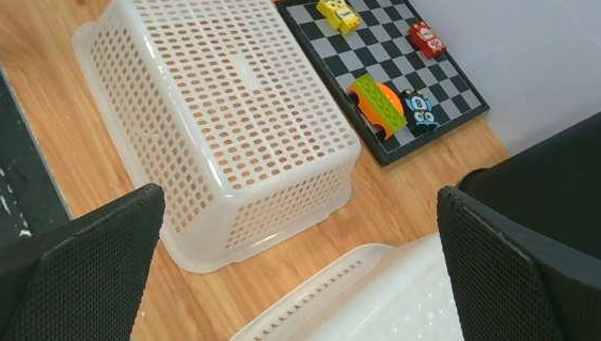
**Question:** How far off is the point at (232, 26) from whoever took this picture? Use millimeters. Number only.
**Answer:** 544

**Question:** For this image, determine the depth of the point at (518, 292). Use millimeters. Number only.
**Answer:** 89

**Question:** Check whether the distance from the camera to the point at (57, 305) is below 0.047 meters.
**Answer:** nope

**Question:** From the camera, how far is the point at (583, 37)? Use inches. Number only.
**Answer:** 27.0

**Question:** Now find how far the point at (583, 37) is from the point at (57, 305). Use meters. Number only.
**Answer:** 0.805

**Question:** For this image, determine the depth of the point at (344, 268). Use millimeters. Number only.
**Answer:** 574

